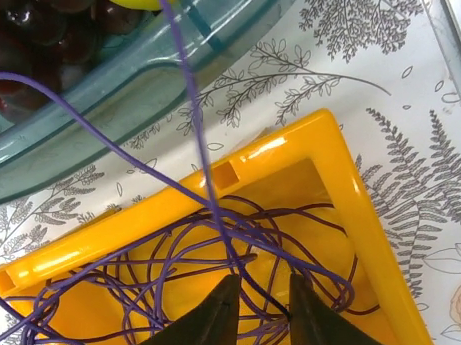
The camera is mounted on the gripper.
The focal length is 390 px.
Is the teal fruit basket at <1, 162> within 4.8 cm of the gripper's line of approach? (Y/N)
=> N
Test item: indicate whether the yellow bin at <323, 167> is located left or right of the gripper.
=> For the yellow bin at <323, 167>, it's right.
